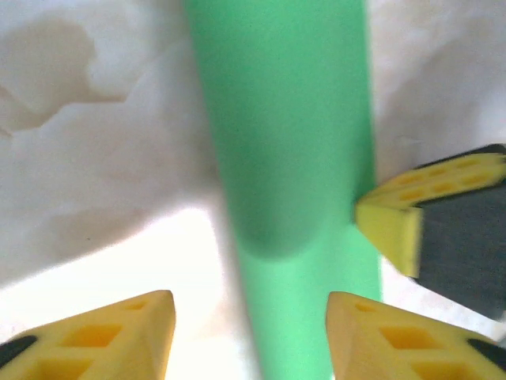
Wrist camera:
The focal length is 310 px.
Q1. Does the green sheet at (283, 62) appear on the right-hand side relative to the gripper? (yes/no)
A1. yes

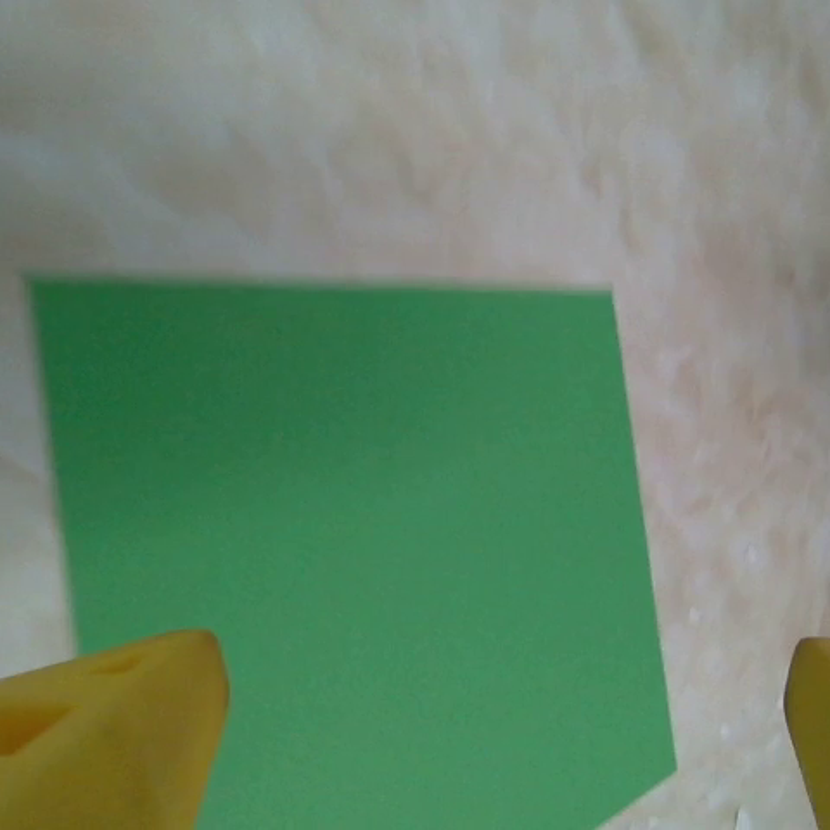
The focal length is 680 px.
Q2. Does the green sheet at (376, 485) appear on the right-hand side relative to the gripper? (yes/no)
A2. no

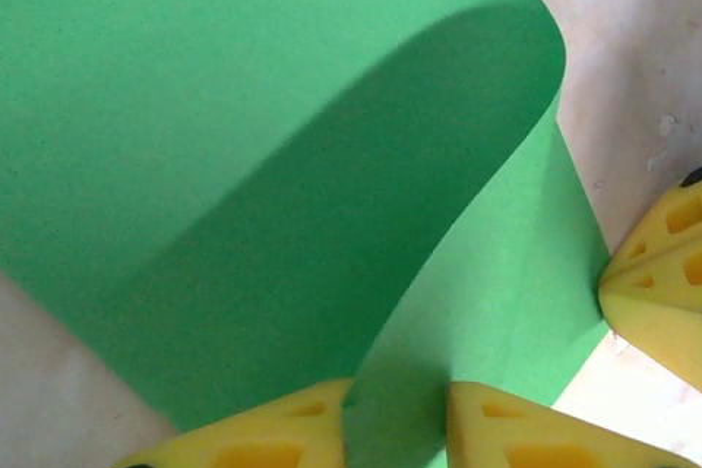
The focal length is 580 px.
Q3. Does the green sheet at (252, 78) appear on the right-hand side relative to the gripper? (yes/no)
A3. no

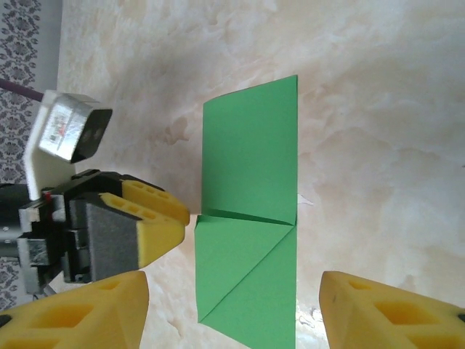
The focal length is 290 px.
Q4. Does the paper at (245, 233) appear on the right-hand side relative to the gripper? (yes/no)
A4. yes

